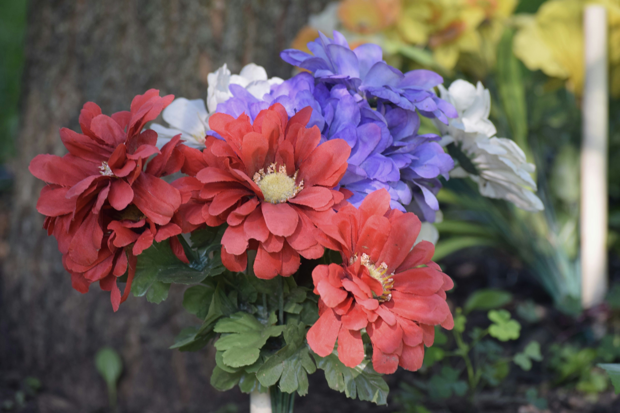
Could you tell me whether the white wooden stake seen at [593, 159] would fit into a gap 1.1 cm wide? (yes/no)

No

